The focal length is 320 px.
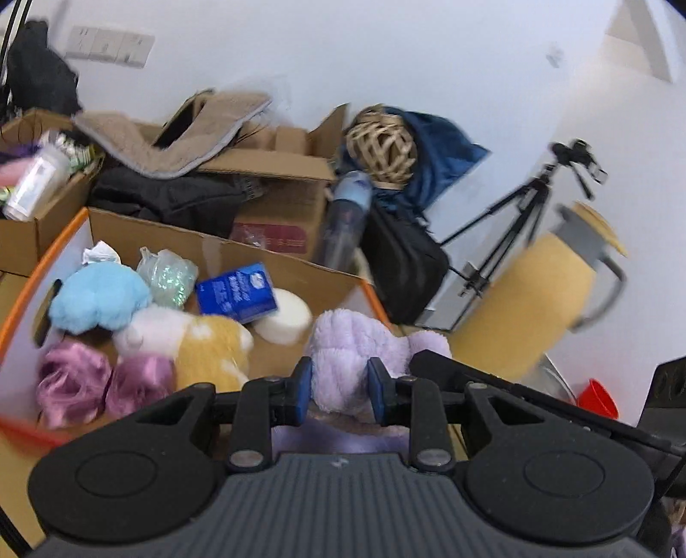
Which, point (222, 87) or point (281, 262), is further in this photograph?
point (222, 87)

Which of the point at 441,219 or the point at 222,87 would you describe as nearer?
the point at 222,87

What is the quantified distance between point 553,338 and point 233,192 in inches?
18.28

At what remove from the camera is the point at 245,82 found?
65.9cm

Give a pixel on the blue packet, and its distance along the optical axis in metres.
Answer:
(238, 292), 0.301 metres

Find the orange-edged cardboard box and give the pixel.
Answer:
[275,258]

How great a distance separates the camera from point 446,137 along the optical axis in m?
0.76

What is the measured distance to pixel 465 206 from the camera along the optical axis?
1.14 m

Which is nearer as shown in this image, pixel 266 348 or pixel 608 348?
pixel 266 348

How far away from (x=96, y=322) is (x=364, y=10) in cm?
89.0

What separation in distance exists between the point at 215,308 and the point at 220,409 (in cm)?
21.9

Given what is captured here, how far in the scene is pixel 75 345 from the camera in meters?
0.16

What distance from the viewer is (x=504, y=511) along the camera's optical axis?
0.04 metres

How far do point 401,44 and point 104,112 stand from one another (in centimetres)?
75.6

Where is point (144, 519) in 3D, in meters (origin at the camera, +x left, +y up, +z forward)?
(0.034, -0.040, 0.036)

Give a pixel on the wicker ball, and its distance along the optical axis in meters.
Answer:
[382,144], 0.733 meters

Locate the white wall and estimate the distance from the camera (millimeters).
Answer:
[386,52], 700 millimeters

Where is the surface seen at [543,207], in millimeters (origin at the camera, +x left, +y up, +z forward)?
(-618, 245, 825)

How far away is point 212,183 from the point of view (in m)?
0.34

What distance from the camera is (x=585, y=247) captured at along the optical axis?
1.104 feet

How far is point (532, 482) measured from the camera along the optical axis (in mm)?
45
